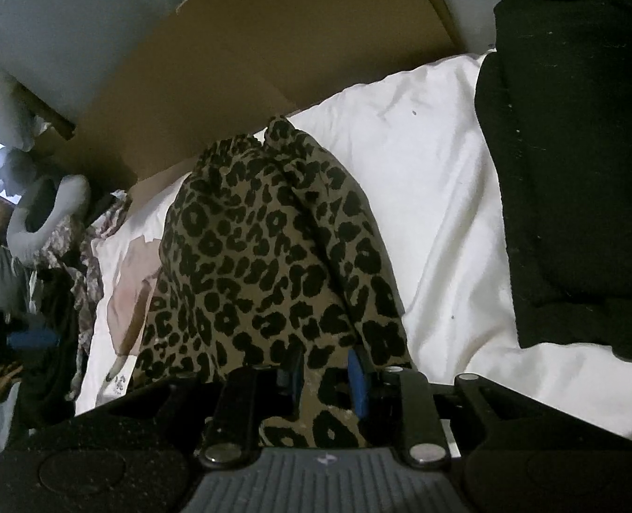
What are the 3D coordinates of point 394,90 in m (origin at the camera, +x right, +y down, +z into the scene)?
(0.073, -0.157, 0.298)

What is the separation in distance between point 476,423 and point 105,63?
73.4 centimetres

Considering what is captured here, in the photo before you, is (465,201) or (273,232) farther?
(273,232)

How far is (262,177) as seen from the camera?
29.1 centimetres

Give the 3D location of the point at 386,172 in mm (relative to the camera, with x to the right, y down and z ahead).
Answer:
(55, -66, 264)

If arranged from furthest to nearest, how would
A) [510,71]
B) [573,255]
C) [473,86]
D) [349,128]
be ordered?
[349,128] > [473,86] > [510,71] > [573,255]

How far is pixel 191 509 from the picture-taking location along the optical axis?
0.126ft

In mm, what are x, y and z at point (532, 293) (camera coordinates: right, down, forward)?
(114, 19, 158)

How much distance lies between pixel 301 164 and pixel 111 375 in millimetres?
347

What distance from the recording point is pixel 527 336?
0.15 metres

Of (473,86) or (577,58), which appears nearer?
(577,58)

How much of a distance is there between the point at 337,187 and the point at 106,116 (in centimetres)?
55.6

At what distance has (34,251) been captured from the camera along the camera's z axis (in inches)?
23.68

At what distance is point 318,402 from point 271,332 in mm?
60

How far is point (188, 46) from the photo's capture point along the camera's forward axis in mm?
360

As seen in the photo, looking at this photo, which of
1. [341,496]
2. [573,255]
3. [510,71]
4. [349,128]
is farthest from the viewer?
[349,128]

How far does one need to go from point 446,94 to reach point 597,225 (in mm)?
182

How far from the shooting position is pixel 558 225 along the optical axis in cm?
14.8

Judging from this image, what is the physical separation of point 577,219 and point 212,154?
1.129 feet

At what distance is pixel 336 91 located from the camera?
387 mm

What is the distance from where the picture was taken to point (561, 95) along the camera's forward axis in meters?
0.16

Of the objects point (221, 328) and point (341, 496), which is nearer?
point (341, 496)

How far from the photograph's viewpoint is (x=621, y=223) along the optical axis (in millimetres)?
118
